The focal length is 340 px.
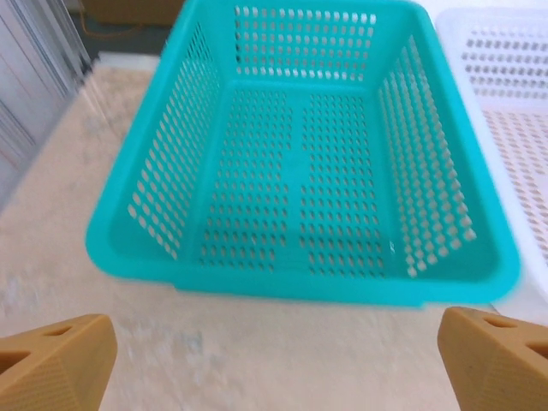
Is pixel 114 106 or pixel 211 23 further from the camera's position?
pixel 114 106

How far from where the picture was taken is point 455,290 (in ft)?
0.602

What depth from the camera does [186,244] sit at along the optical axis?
11.87 inches

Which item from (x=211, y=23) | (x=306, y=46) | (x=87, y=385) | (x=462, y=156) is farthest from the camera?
(x=306, y=46)

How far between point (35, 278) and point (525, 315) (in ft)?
1.377

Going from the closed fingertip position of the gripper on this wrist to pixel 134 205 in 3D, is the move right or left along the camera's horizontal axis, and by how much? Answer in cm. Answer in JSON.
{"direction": "left", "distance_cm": 9.6}

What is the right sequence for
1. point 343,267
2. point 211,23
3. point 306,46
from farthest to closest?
1. point 306,46
2. point 211,23
3. point 343,267

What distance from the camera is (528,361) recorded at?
0.207 ft

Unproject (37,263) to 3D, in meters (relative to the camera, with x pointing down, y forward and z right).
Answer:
(0.055, 0.302, -0.214)

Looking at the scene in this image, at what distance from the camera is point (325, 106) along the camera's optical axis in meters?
0.420

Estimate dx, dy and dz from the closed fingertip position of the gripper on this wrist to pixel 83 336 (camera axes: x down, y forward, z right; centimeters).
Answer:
(-0.2, -1.3, -4.7)

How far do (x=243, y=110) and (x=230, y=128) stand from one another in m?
0.036

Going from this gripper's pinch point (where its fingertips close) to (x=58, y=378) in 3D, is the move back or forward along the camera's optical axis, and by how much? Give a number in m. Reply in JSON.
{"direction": "back", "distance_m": 0.022}

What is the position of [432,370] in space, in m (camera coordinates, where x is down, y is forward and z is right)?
(0.130, 0.257, 0.126)

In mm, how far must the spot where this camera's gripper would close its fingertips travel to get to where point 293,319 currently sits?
195

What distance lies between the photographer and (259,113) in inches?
16.16

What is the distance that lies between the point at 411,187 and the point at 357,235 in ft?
0.216

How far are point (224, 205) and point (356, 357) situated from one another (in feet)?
0.590

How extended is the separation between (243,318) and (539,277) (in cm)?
20.4

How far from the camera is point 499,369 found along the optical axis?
0.231 ft

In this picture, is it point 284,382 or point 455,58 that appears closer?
point 284,382

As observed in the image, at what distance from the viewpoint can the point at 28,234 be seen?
0.319 metres

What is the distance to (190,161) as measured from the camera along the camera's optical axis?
1.087ft

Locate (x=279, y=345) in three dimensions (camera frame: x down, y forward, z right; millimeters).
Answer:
(114, 266, 7)

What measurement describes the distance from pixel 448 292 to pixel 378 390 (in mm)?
114

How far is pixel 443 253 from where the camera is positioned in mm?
247

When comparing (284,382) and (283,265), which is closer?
(284,382)
